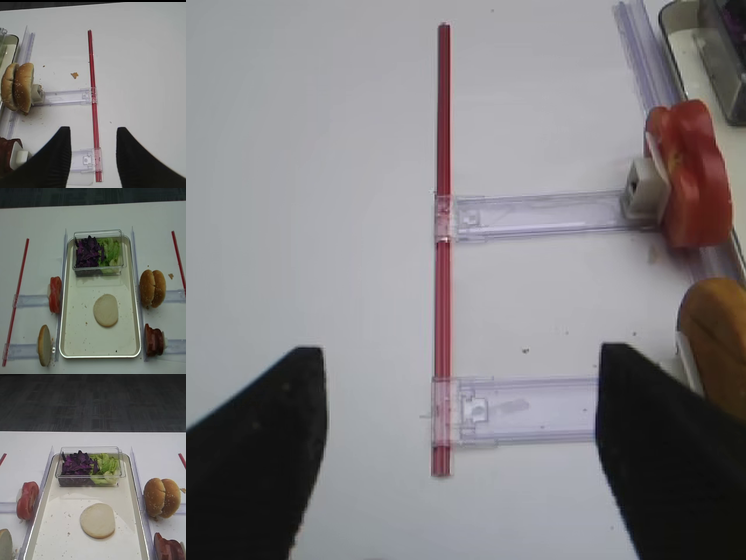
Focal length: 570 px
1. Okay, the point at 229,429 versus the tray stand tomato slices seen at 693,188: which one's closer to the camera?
the point at 229,429
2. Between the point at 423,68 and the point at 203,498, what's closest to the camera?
the point at 203,498
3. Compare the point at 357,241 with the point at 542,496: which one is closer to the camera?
the point at 542,496
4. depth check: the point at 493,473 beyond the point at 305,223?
no
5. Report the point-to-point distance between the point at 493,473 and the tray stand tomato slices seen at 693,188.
197 millimeters
